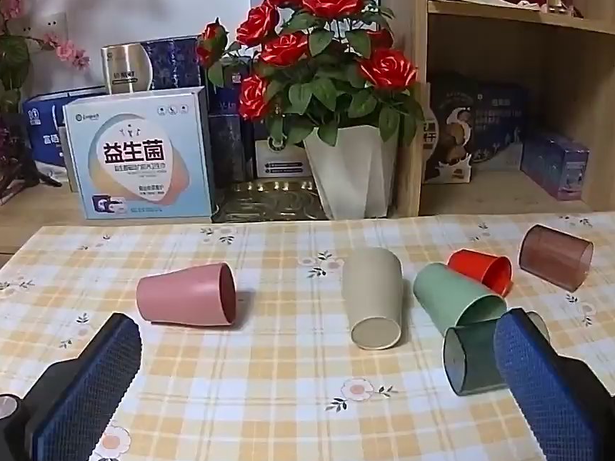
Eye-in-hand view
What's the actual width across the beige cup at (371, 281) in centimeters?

6.4 centimetres.

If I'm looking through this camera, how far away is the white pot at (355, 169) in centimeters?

70.4 centimetres.

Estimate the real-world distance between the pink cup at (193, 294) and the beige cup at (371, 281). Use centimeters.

19.2 centimetres.

